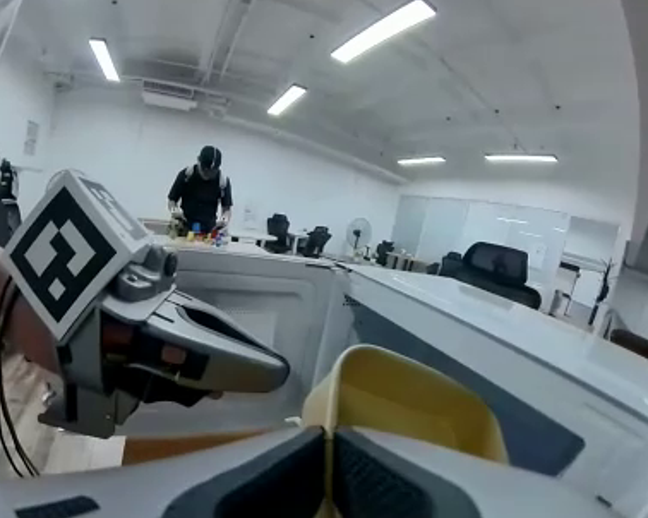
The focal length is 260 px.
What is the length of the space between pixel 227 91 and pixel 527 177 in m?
5.812

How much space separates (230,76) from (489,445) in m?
5.947

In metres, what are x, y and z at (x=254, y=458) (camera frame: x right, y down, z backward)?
(-0.023, 0.064, -0.068)

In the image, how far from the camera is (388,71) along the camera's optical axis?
3640mm

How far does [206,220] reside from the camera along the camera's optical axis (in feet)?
7.046

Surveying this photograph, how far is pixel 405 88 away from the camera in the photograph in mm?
3976

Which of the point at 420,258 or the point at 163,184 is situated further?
the point at 420,258

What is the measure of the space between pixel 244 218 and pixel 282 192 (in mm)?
1025

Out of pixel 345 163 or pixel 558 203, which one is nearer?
pixel 558 203

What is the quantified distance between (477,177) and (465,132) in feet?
3.146

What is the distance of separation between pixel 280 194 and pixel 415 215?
10.588 ft

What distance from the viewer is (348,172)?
20.714 ft

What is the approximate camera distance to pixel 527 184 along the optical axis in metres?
4.163

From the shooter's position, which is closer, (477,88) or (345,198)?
(477,88)

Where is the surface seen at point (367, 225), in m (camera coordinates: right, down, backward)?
(1.116, -0.870, -6.623)

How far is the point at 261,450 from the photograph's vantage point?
0.075 m

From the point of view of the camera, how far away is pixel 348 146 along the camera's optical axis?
5965 millimetres

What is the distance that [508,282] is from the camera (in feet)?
3.648

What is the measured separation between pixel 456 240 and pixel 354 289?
5.678 m

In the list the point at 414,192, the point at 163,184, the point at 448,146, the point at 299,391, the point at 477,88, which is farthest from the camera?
the point at 414,192

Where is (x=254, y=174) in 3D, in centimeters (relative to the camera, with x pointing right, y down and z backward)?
(-149.2, -186.1, -551.1)

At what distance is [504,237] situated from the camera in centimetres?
441.5

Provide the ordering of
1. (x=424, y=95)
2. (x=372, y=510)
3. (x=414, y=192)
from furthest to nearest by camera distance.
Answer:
(x=414, y=192) → (x=424, y=95) → (x=372, y=510)
